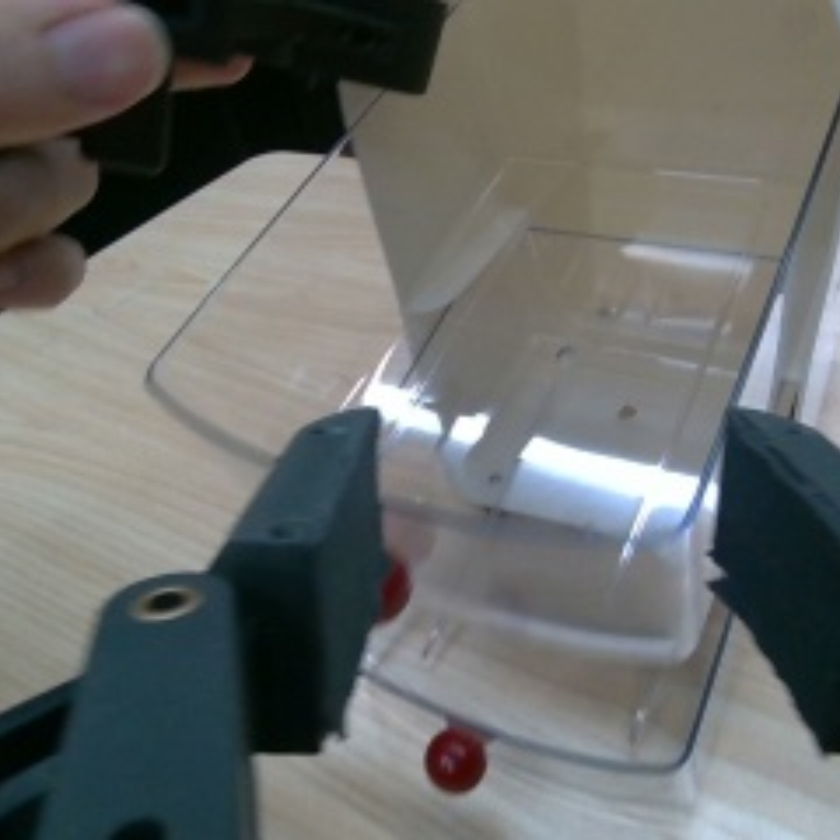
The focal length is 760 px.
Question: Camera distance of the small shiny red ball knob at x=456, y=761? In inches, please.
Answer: 8.4 inches

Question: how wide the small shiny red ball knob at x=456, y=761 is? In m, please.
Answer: 0.017 meters

